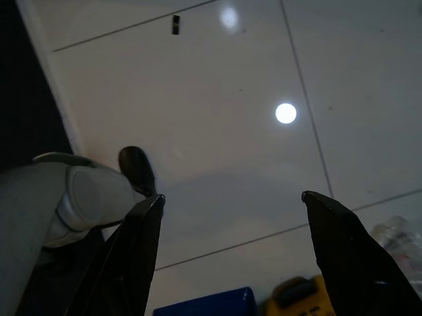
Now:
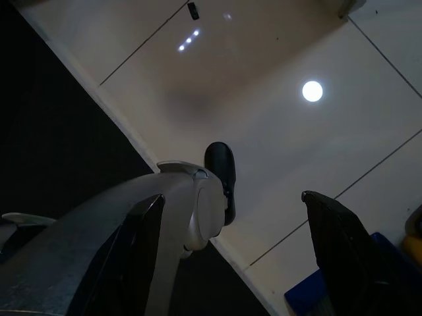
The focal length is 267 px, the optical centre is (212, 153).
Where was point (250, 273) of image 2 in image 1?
hidden
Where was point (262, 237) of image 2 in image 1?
hidden
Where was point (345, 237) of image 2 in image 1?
on the gripper
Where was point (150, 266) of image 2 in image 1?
on the gripper
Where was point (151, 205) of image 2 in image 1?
on the gripper
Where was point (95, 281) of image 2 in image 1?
on the gripper
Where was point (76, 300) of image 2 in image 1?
on the gripper
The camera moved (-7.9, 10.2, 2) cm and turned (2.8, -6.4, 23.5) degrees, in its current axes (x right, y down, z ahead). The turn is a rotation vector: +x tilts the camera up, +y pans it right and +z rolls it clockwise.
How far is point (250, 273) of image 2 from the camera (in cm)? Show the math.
Match in image 1: hidden, so can't triangulate
Depth ~ 62.8 cm
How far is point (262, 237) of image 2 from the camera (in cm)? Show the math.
Match in image 1: hidden, so can't triangulate
Depth ~ 62.4 cm
